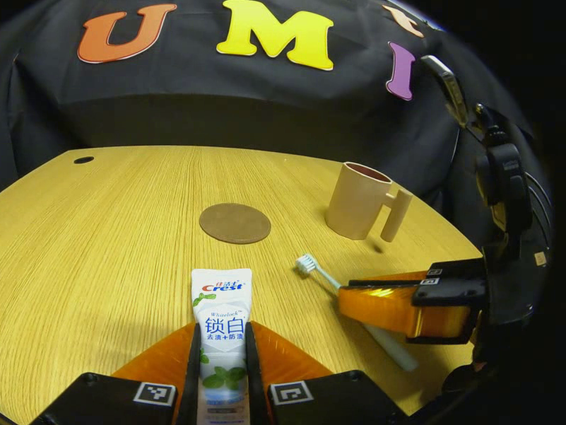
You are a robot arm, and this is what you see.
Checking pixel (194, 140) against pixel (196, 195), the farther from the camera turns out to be pixel (194, 140).
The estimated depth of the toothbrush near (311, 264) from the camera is 21 cm.
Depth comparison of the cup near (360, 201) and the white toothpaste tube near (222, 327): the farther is the cup.
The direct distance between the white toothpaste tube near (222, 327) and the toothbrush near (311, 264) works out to 12 cm.
